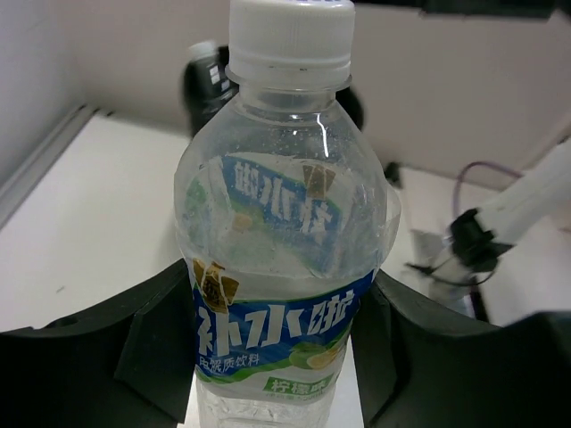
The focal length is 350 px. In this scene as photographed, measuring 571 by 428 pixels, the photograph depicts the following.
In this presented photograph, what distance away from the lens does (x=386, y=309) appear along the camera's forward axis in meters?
0.083

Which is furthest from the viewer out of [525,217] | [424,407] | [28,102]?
[28,102]

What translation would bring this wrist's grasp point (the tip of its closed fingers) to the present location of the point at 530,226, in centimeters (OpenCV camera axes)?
(35.4, -0.2, 34.8)

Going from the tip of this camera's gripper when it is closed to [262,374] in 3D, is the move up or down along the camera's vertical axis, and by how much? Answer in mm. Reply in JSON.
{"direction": "down", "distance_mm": 34}

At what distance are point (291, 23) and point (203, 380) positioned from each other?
0.379 ft

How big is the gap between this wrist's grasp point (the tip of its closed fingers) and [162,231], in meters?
0.491

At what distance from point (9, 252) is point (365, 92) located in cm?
68.2

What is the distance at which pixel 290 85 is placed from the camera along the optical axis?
9.0 centimetres

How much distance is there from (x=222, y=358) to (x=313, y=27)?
0.098 metres

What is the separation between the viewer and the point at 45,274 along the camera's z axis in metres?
0.504

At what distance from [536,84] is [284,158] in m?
0.795

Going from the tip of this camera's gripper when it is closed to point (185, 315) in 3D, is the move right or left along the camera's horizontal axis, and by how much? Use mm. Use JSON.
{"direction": "left", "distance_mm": 26}

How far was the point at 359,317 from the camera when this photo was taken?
10.5cm

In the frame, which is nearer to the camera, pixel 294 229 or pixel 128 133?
pixel 294 229

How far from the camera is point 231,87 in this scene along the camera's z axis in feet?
1.452

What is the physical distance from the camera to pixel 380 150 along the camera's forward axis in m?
0.827

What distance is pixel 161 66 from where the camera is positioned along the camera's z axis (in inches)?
28.17

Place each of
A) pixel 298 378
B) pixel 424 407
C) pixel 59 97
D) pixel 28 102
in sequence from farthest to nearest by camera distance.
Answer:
pixel 59 97
pixel 28 102
pixel 298 378
pixel 424 407

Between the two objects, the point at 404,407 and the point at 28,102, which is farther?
the point at 28,102

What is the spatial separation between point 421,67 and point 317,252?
0.693 meters

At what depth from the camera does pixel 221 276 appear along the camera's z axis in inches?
3.66

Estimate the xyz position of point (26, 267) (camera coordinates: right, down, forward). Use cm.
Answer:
(-38.2, 7.7, 50.4)

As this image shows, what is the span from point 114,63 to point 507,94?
0.804m

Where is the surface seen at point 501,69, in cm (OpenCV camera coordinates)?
(40.4, -27.6, 65.7)

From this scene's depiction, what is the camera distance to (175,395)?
0.100 m

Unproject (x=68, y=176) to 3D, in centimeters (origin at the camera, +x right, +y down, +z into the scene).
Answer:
(-39.7, -6.7, 62.3)

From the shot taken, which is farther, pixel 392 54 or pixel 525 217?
pixel 392 54
